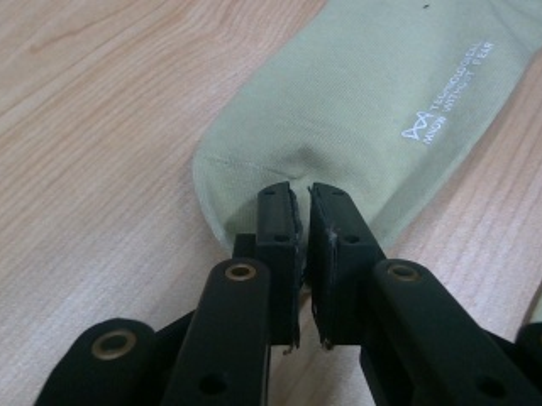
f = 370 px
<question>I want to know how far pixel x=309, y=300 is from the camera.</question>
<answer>Approximately 9.3 centimeters</answer>
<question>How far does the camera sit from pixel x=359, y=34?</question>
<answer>Approximately 12.5 centimeters</answer>
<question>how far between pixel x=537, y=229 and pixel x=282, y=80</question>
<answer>Approximately 9.4 centimeters</answer>
